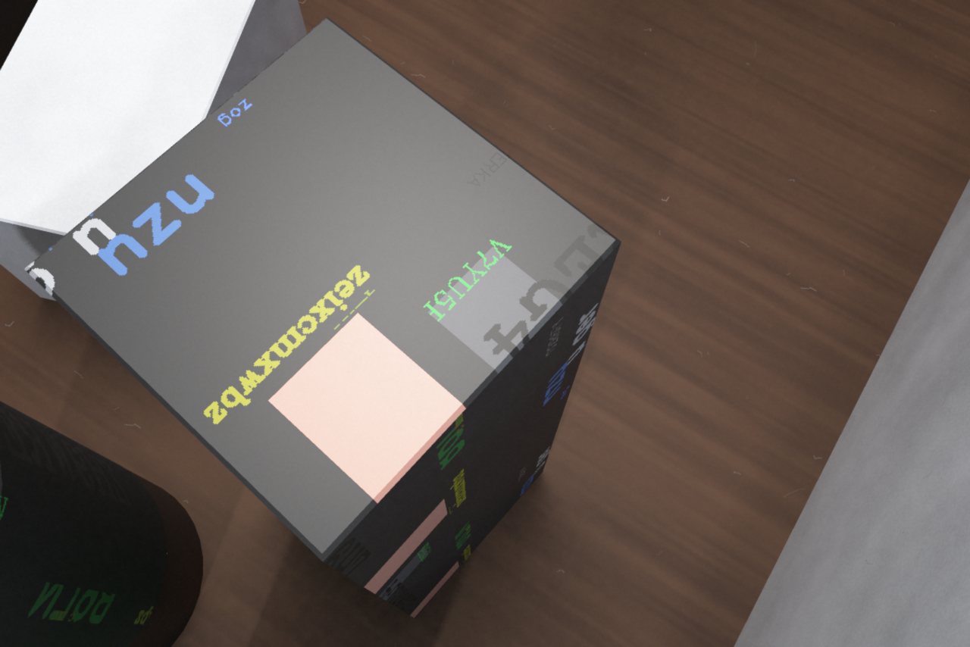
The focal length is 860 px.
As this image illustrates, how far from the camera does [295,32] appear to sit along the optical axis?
36.3 centimetres

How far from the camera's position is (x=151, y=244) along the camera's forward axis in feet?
0.483

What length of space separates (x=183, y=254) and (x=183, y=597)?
196 millimetres

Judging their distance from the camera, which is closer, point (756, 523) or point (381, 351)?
point (381, 351)

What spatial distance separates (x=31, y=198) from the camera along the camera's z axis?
28.5 cm

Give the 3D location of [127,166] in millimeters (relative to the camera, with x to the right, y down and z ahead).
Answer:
(-120, -53, 290)

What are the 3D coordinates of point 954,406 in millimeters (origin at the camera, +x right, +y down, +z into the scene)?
(130, 23, 238)

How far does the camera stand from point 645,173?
382 millimetres

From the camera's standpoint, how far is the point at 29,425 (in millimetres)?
218

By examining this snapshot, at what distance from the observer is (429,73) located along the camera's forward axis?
15.79 inches

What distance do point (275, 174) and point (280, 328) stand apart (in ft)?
0.096

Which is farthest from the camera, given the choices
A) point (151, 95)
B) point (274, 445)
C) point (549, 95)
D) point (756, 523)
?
point (549, 95)

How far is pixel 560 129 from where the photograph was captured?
39.0 centimetres

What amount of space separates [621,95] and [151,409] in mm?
246

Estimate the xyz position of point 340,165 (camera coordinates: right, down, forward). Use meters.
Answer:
(-0.026, -0.028, 0.153)

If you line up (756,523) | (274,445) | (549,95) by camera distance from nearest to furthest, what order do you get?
(274,445), (756,523), (549,95)

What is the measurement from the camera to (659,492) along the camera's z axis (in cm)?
33.1

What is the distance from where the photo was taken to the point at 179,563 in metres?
0.295

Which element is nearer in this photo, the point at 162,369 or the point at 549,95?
the point at 162,369

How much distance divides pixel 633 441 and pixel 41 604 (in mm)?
212

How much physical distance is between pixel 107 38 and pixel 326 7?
131 mm

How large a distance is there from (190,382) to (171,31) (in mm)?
217

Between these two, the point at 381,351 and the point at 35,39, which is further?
the point at 35,39
